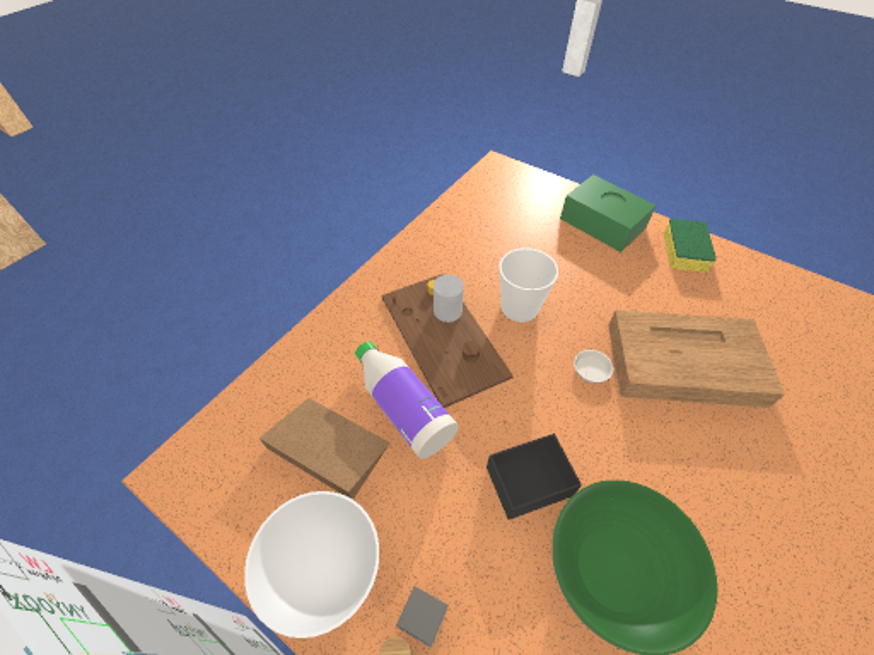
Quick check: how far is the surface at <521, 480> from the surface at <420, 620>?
193 millimetres

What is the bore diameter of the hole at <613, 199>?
43 millimetres

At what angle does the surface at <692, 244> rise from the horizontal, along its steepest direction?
0°

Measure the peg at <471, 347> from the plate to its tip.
19 millimetres

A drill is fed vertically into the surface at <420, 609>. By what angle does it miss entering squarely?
0°

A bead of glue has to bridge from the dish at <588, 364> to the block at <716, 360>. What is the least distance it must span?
9 millimetres

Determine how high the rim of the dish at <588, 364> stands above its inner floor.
10 millimetres

